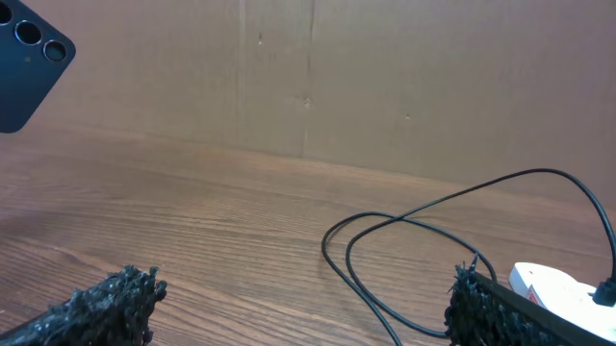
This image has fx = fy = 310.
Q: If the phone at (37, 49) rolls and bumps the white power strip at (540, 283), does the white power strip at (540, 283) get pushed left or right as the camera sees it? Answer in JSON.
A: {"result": "right"}
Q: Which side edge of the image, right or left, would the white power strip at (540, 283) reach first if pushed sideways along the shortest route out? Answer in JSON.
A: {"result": "right"}
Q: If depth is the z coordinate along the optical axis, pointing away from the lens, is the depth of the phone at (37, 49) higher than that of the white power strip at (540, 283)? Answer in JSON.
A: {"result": "no"}
